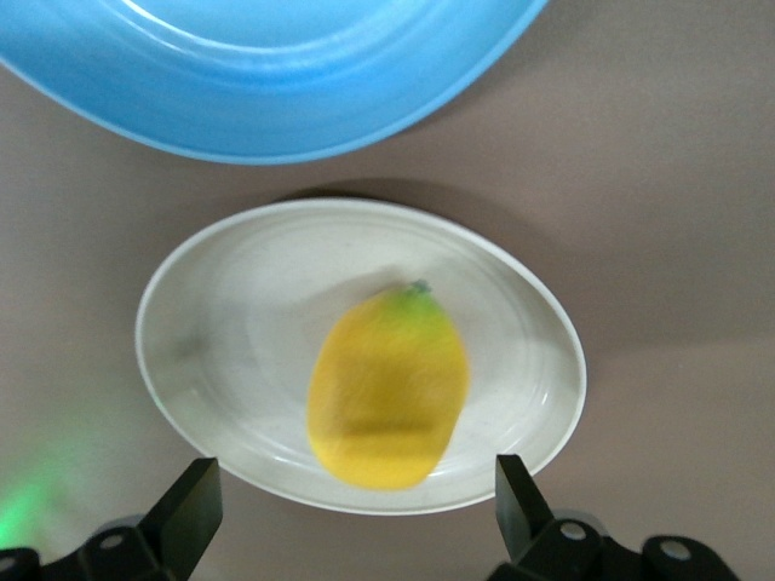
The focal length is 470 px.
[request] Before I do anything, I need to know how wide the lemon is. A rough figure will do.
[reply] 60 millimeters.
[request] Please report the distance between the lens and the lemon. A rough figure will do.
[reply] 172 millimeters.
